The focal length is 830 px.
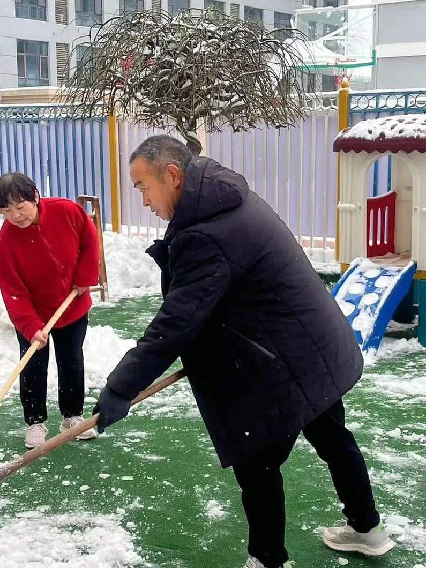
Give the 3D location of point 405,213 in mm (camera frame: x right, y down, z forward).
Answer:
(1730, -637, 7416)

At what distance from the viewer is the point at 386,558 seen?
3109 mm

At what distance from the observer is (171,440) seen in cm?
453

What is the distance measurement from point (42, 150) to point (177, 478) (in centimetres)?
899

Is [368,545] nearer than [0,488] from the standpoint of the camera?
Yes

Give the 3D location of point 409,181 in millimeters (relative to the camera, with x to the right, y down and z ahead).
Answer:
(1758, -919, 7421)

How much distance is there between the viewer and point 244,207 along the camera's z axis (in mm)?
2571

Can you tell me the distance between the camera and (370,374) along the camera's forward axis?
5838mm

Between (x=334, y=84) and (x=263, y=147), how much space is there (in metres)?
16.8

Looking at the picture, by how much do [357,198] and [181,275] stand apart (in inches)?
178

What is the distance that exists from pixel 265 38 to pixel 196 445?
17.3 feet

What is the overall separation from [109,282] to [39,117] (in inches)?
150

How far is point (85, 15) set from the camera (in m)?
36.2

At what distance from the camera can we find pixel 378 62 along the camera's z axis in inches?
1622

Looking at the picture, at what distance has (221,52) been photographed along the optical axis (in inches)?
320

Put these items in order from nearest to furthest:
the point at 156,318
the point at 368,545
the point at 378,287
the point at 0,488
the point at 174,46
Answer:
the point at 156,318 < the point at 368,545 < the point at 0,488 < the point at 378,287 < the point at 174,46

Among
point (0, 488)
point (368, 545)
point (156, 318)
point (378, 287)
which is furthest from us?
point (378, 287)

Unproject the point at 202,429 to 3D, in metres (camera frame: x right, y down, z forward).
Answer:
(-0.06, 0.83, 4.70)

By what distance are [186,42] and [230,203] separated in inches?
234

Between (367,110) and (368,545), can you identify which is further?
(367,110)

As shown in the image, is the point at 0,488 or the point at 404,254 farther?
the point at 404,254

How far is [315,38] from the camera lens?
72.8 ft

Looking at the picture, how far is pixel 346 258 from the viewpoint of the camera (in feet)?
22.9
